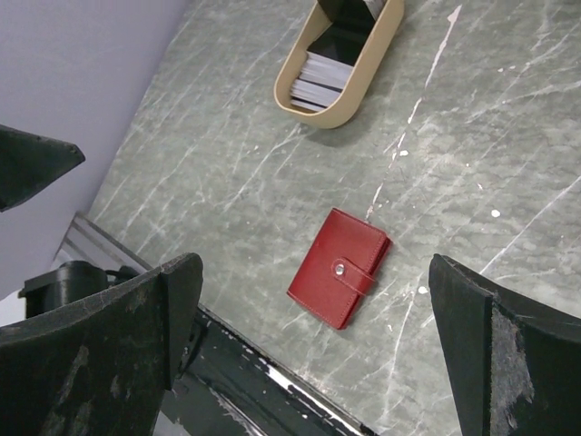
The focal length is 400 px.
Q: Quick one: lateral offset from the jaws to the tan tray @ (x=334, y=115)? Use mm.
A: Right 10 mm
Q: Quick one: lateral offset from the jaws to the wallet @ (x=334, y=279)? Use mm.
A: Right 10 mm
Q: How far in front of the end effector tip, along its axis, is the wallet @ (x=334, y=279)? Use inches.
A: Roughly 4.9 in
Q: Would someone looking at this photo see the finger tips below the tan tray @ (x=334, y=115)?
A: Yes
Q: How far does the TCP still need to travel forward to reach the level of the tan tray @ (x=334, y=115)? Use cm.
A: Roughly 28.1 cm
